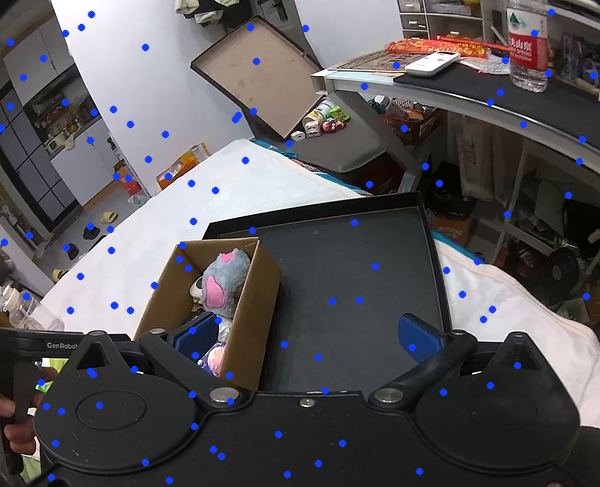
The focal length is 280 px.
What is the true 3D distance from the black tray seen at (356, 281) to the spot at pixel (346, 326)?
0.075m
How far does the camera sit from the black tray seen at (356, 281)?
0.411m
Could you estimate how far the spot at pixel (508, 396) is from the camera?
0.046m
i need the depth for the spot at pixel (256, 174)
0.703m
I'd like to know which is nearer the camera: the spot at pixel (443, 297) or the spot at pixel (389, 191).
The spot at pixel (443, 297)
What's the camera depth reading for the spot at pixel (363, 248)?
0.448m
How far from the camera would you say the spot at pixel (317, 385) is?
0.325m
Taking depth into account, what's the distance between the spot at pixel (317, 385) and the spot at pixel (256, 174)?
0.545m
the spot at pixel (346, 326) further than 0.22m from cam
Yes
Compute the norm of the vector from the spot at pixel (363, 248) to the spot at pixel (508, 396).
0.406m
